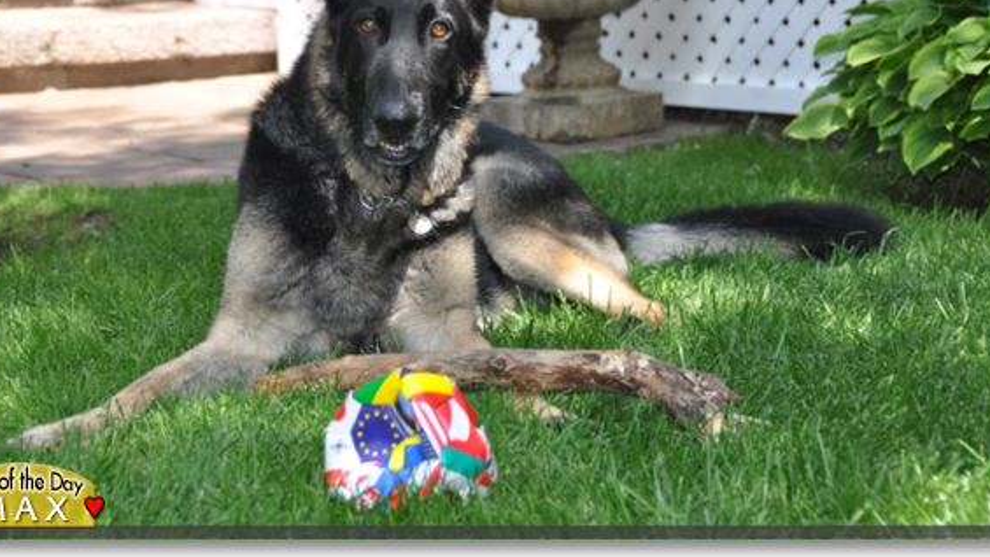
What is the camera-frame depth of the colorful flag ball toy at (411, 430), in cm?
243.2
